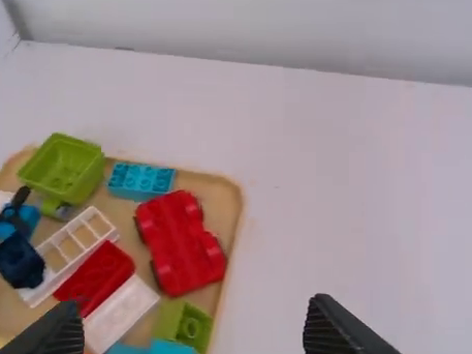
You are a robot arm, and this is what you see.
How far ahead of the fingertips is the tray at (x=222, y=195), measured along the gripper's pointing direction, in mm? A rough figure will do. Close to 280 mm.
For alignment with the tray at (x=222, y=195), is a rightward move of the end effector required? yes
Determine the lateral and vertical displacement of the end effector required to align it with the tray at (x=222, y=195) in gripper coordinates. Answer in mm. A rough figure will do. Move 29 mm right and 124 mm down.
